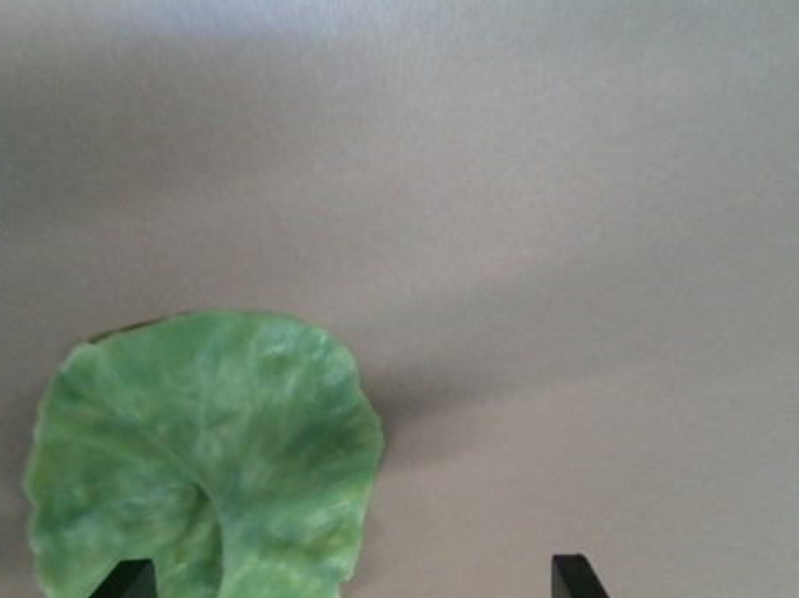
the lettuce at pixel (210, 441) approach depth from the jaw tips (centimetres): 4.7
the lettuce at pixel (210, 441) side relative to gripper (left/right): left
